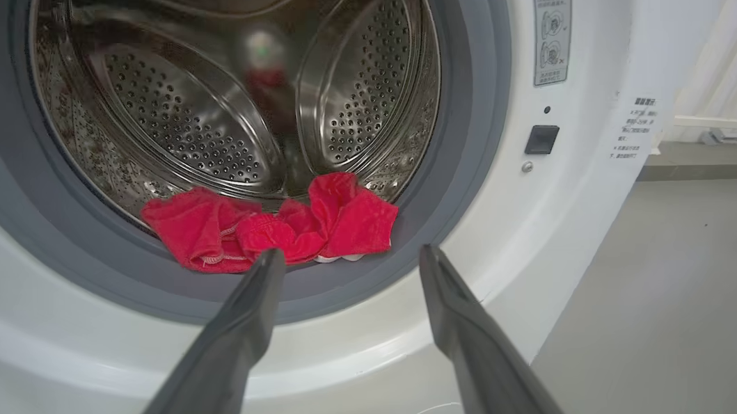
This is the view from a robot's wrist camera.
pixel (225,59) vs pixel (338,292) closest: Pixel (338,292).
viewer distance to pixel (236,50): 49.3 cm.
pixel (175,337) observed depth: 30.5 cm.
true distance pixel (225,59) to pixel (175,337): 38.8 cm.
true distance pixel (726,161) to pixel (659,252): 89.9 cm.
